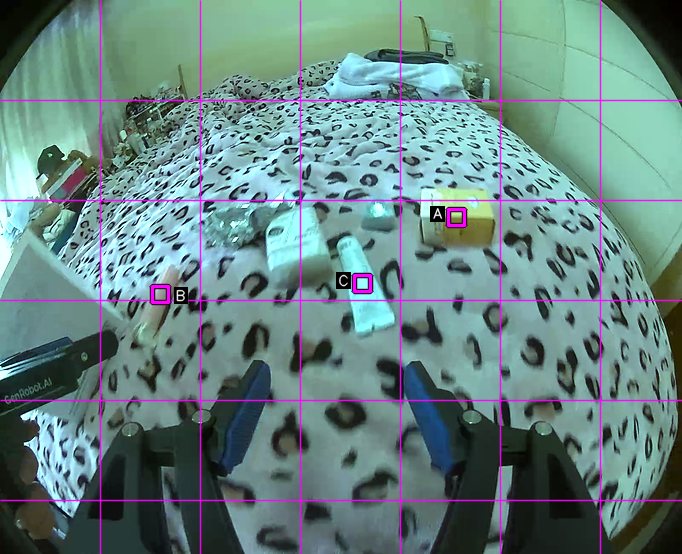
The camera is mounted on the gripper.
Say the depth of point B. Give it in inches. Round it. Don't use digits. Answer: Eleven inches.
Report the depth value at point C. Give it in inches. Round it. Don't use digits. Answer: Ten inches.
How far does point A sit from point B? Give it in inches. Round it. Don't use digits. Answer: Fourteen inches.
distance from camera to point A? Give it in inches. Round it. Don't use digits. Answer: Nine inches.
